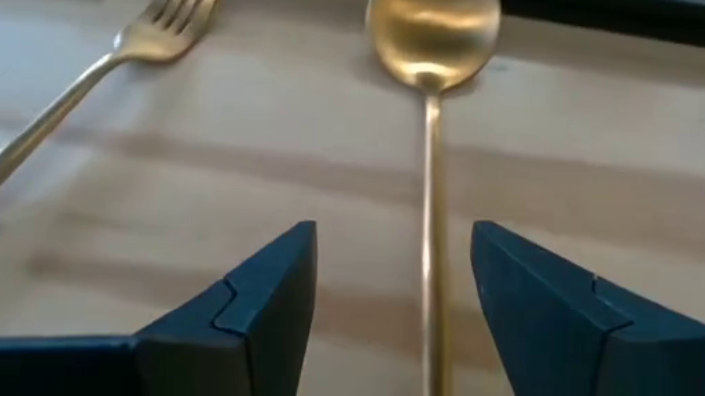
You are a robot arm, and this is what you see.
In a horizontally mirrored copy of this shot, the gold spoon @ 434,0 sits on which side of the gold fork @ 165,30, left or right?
Left.
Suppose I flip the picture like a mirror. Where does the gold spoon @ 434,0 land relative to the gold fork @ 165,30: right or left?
Left.
